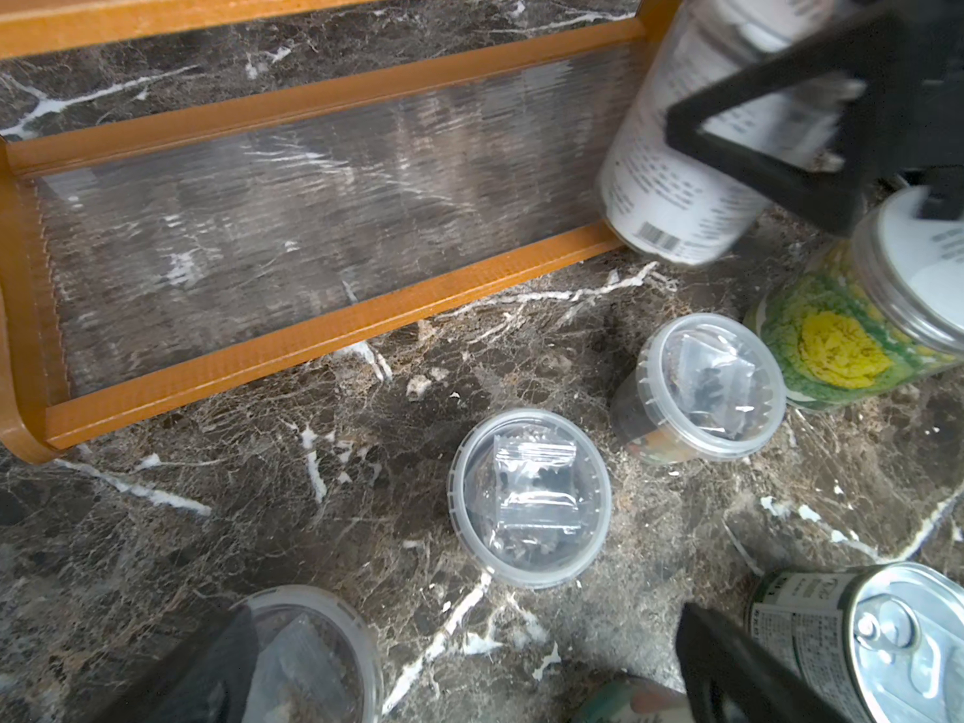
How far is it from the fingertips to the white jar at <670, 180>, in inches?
approx. 8.1 inches
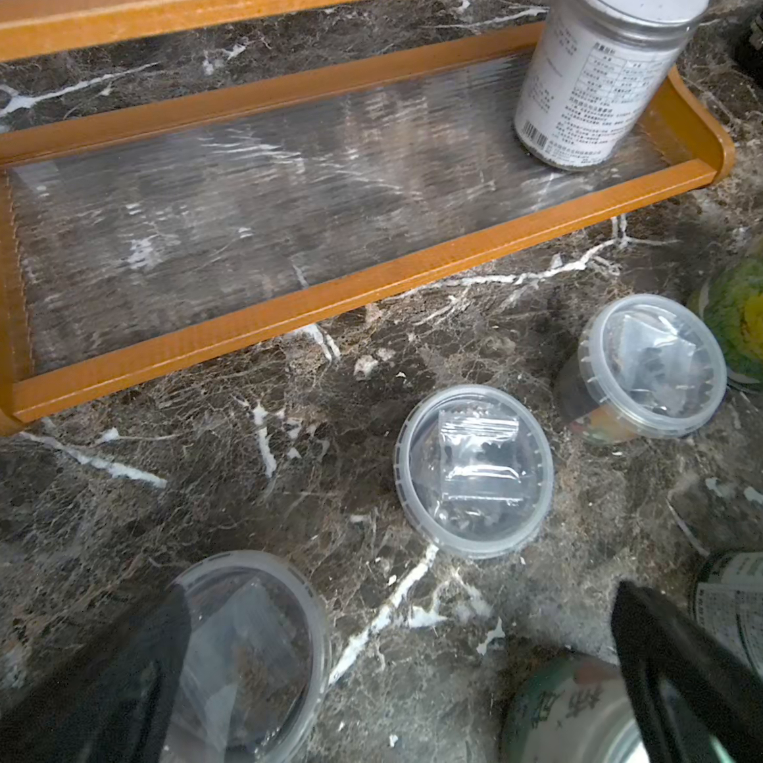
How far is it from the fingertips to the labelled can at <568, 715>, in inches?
approx. 4.9 inches
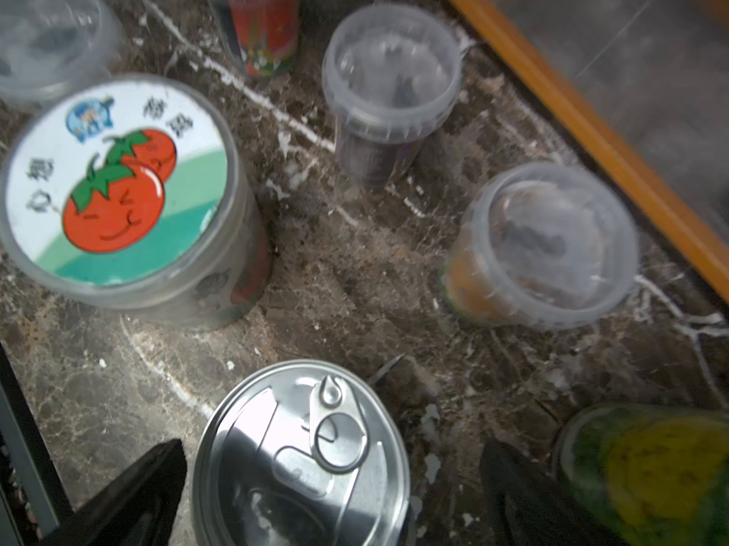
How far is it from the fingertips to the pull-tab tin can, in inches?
approx. 0.7 inches
